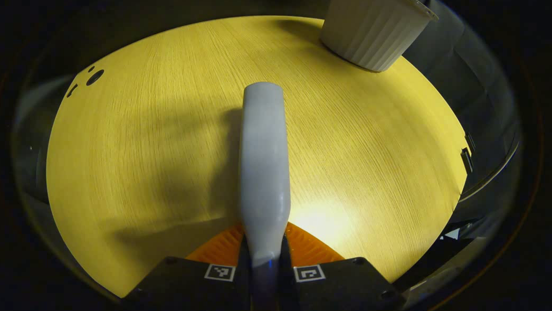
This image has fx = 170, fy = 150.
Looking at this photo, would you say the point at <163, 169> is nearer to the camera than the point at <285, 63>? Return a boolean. true
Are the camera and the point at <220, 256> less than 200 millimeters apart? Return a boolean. true
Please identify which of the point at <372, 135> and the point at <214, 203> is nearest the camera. the point at <214, 203>
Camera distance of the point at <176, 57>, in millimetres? 198 millimeters
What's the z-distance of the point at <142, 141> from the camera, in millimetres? 148 millimeters
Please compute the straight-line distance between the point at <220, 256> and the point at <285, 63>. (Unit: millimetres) 274 millimeters
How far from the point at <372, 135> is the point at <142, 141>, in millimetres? 288 millimeters
